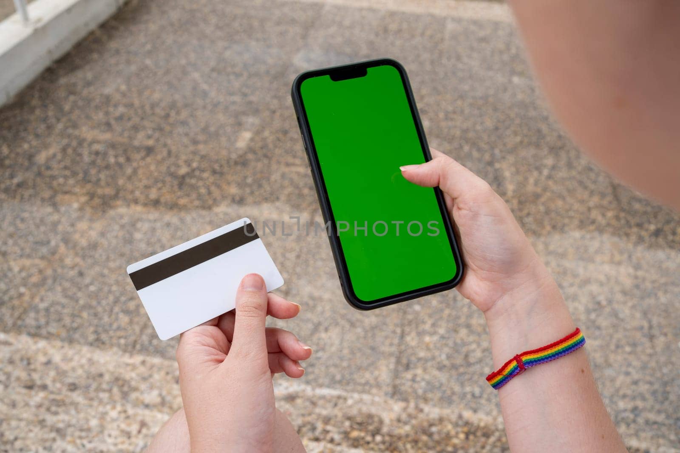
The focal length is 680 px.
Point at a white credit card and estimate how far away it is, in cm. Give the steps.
Location: (200, 276)
Endpoints: (145, 305), (263, 245)
Size in pixels = √((263 - 145)² + (305 - 245)²) = 132 px
Real size ≈ 8.3 cm
Depth = focal length × real size / size in pixels = 680 × 8.3 / 132 = 42.8 cm
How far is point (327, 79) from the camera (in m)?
0.447
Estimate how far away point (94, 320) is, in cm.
61.0
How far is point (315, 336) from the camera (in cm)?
61.2
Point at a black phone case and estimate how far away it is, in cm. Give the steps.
Location: (324, 195)
Endpoints: (332, 66), (401, 301)
Size in pixels = √((401 - 332)² + (301 - 66)²) = 245 px
Real size ≈ 15.8 cm
Depth = focal length × real size / size in pixels = 680 × 15.8 / 245 = 43.9 cm
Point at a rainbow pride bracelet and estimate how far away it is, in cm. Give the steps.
Location: (536, 358)
Endpoints: (486, 381), (583, 336)
Size in pixels = √((583 - 486)² + (381 - 336)²) = 107 px
Real size ≈ 6.3 cm
Depth = focal length × real size / size in pixels = 680 × 6.3 / 107 = 40.0 cm
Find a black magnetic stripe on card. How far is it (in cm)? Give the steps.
Location: (192, 256)
Endpoints: (132, 282), (253, 230)
Size in pixels = √((253 - 132)² + (282 - 230)²) = 132 px
Real size ≈ 8.2 cm
Depth = focal length × real size / size in pixels = 680 × 8.2 / 132 = 42.2 cm
